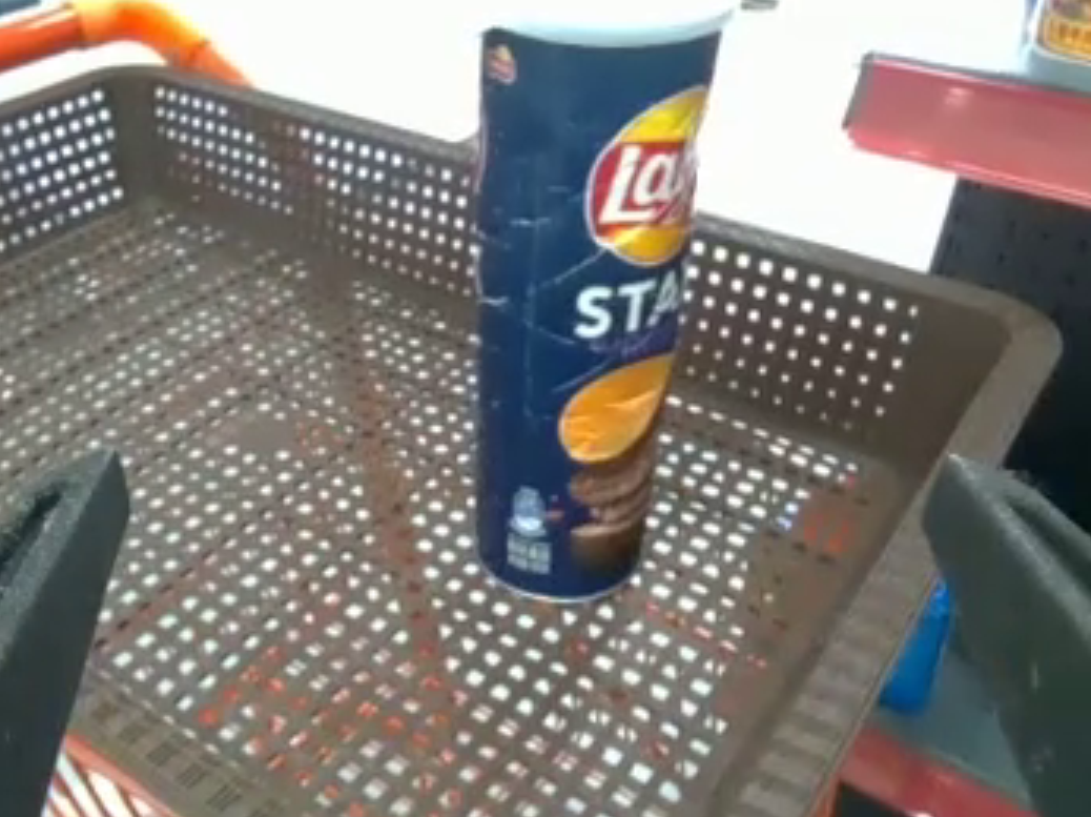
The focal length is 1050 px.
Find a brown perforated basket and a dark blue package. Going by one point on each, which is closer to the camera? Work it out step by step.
Brown perforated basket: pixel (512, 774), depth ~ 32.8 cm
Dark blue package: pixel (588, 105), depth ~ 25.7 cm
Comparison: 25.7 < 32.8
Closer: dark blue package
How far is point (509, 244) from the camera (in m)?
0.294
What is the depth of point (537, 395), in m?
0.320
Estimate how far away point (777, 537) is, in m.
0.404
